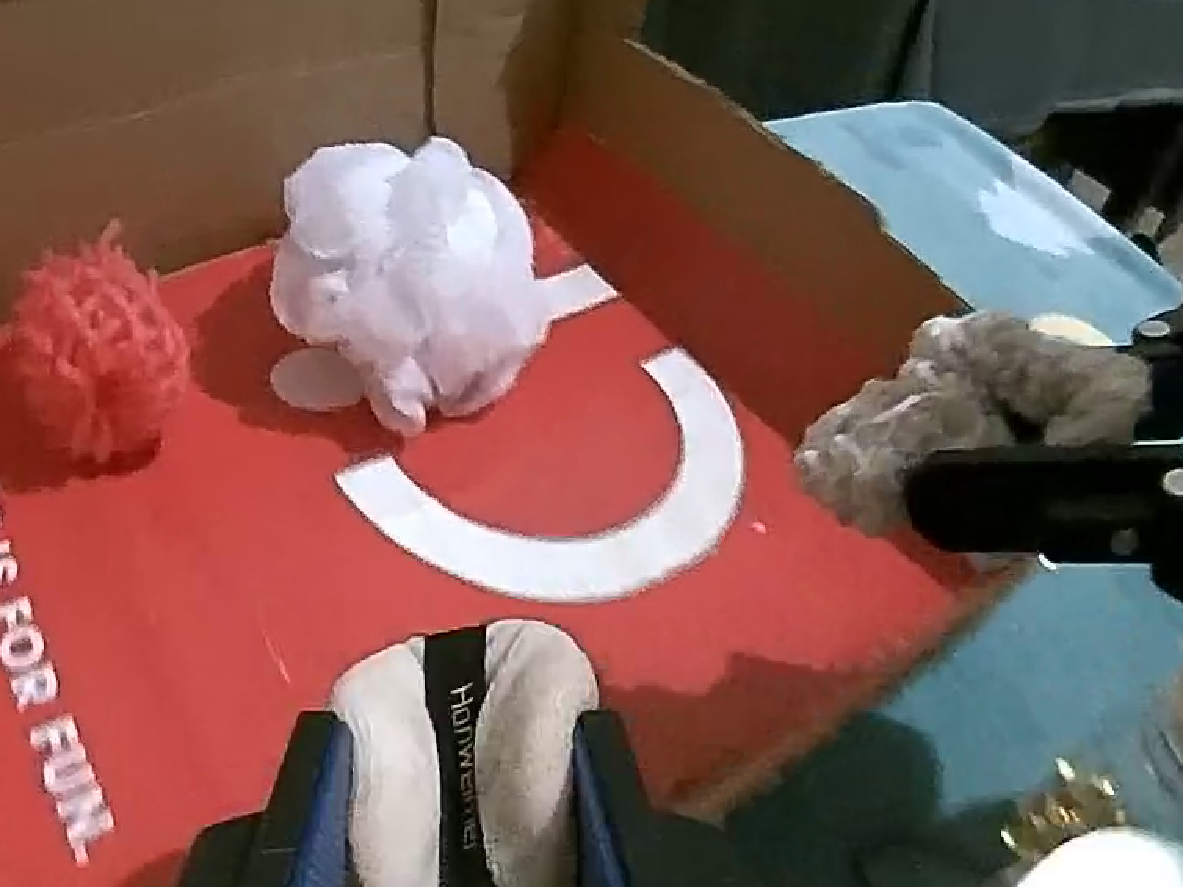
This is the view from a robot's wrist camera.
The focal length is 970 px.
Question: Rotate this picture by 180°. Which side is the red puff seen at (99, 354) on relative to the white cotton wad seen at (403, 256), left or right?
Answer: right

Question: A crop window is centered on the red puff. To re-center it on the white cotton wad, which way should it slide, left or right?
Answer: right

